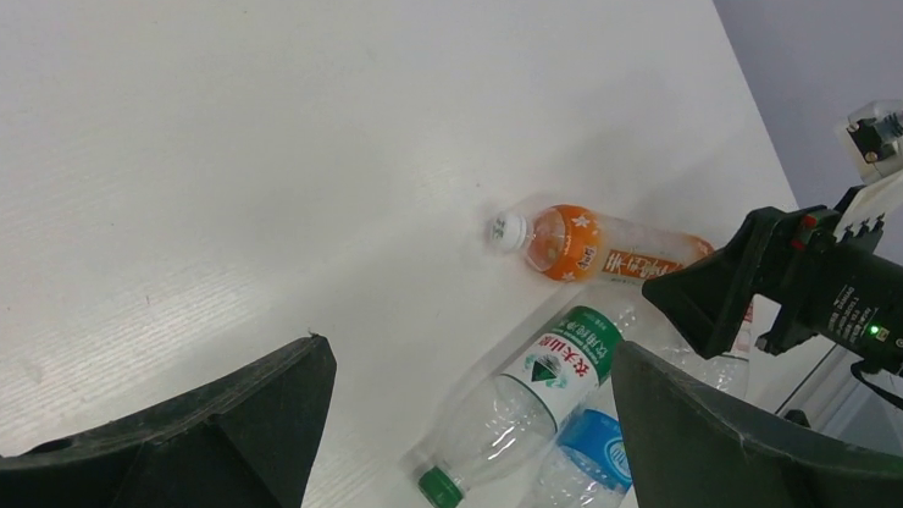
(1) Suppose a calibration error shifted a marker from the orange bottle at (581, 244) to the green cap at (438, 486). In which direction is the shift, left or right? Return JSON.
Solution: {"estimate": "left"}
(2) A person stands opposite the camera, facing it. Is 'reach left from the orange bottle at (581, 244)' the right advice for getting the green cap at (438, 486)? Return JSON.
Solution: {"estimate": "no"}
